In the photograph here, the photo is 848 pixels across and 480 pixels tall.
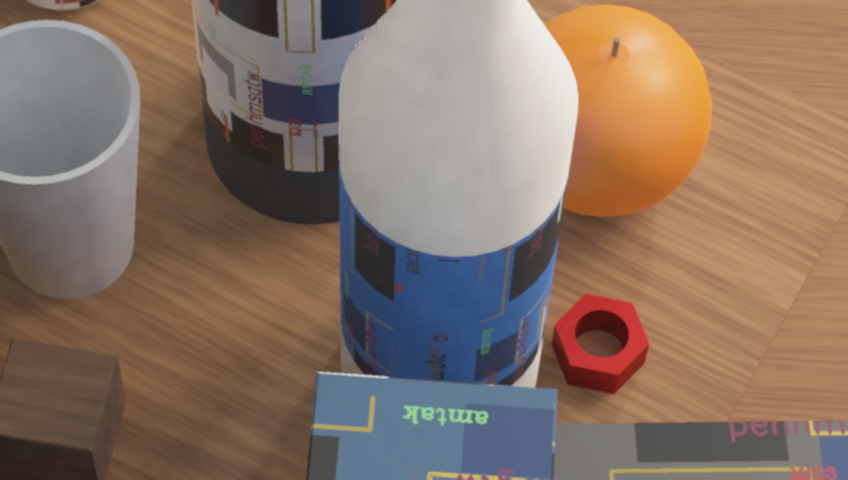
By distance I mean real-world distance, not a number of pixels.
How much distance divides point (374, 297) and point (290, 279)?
12.7 centimetres

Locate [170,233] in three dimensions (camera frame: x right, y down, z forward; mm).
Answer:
(-101, -3, 911)

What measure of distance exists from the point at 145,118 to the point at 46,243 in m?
0.108

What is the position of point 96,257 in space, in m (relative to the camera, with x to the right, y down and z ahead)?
(-0.125, 0.007, 0.869)

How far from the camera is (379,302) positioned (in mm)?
780

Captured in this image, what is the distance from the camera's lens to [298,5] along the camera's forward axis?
0.788m

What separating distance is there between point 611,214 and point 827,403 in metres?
0.111

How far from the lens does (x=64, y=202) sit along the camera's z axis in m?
0.818

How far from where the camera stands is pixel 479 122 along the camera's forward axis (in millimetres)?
689

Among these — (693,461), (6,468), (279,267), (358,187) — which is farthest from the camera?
(279,267)

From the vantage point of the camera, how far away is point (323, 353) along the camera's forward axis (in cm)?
88.6

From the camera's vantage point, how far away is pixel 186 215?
916mm

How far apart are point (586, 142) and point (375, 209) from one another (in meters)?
0.155

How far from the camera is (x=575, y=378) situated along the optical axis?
0.876 metres

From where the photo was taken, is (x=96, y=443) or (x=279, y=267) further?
(x=279, y=267)

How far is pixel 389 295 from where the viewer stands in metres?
0.771

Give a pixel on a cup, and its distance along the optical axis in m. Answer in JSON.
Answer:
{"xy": [60, 132], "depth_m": 0.885}

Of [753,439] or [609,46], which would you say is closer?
[753,439]
